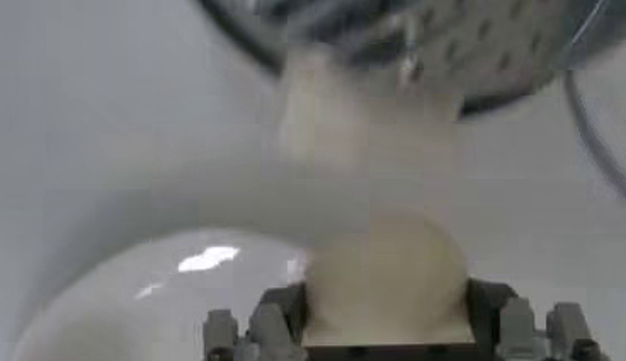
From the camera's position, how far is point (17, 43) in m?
0.449

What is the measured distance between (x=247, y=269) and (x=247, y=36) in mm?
199

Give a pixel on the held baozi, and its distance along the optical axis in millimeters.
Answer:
[390,273], 223 millimeters

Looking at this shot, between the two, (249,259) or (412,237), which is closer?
(412,237)

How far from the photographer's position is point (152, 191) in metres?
0.447

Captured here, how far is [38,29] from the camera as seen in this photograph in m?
0.451

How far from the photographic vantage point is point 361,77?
0.851ft

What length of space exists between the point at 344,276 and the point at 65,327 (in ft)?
0.897

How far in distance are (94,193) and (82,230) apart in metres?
0.029

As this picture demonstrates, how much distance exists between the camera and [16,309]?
43.6 centimetres

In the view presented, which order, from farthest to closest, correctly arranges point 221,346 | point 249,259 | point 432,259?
point 249,259, point 432,259, point 221,346

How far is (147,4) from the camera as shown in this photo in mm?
456

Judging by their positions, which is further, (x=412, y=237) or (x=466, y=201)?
(x=466, y=201)

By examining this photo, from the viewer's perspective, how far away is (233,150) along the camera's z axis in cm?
45.2

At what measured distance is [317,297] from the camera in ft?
0.731

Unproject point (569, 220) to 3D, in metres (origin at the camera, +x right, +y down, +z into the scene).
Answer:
(0.221, 0.035, 0.462)

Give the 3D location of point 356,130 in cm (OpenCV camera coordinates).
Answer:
(2.1, -2.3, 26.2)

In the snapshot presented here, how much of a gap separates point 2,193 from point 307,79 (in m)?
0.296
